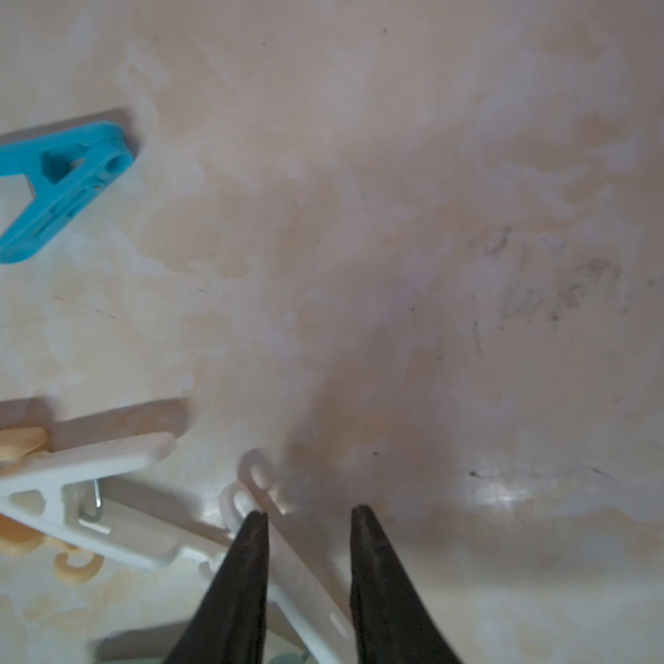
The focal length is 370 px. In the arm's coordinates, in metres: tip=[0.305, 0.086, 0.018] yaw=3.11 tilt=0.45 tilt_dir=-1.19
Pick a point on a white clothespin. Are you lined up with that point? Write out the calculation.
White clothespin: pixel (301, 580)
Spot straight below the gripper: (323, 510)
Gap right in the picture ~ -0.005 m
Gap up in the picture ~ -0.015 m
Picture right, in the arm's axes = (cos(yaw), sin(yaw)) = (cos(3.11), sin(3.11)) = (-1.000, 0.032)
Picture up, in the arm's axes = (-sin(yaw), cos(yaw)) = (-0.032, -1.000)
Move = gap right * picture right + gap up * picture up = -0.005 * (-1.000, 0.032) + (-0.015) * (-0.032, -1.000) = (0.005, 0.015) m
Target = tip + move = (0.305, 0.086) + (0.005, 0.015) = (0.310, 0.101) m
Distance to move = sqrt(0.005**2 + 0.015**2) = 0.016 m
Lined up (within 0.02 m)? 0.016 < 0.02, so yes
